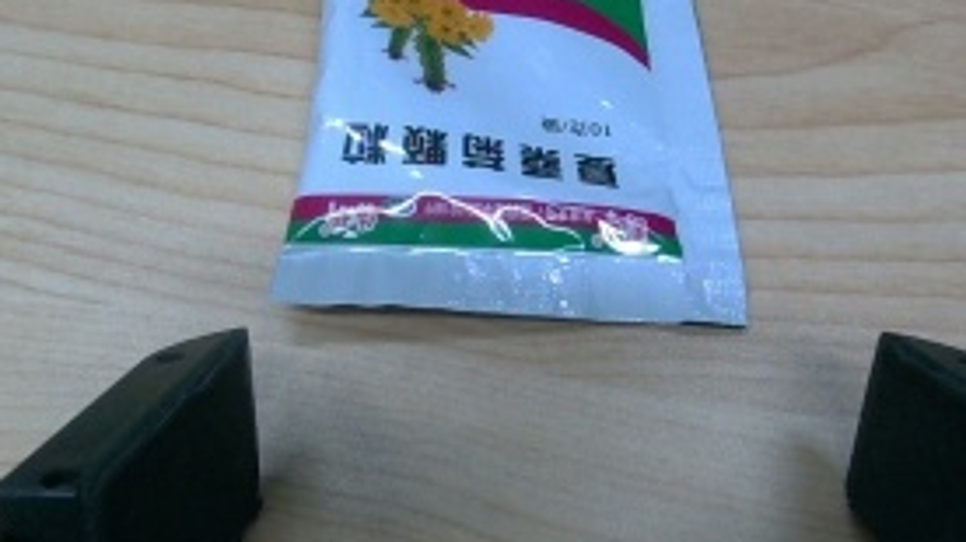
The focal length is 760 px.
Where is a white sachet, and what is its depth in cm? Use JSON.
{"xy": [509, 124], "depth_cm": 12.4}
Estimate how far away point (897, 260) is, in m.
0.120
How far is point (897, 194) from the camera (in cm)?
12.6
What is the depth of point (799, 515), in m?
0.101
